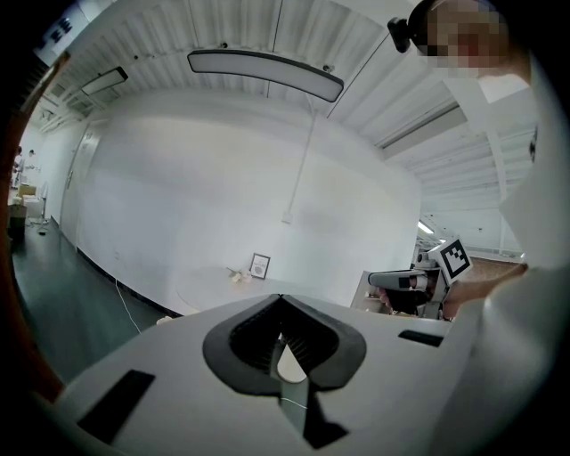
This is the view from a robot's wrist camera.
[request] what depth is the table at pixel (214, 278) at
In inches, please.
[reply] Roughly 33.8 inches from the viewpoint.
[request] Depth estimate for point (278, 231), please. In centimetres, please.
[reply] 120.9 centimetres from the camera.
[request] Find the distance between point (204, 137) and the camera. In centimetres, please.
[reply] Depth: 108.4 centimetres.
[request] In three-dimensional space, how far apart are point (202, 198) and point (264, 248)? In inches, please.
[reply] It comes to 28.7 inches.
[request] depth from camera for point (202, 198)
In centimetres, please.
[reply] Point (202, 198) sits about 109.4 centimetres away.
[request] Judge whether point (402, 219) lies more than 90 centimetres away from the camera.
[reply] yep
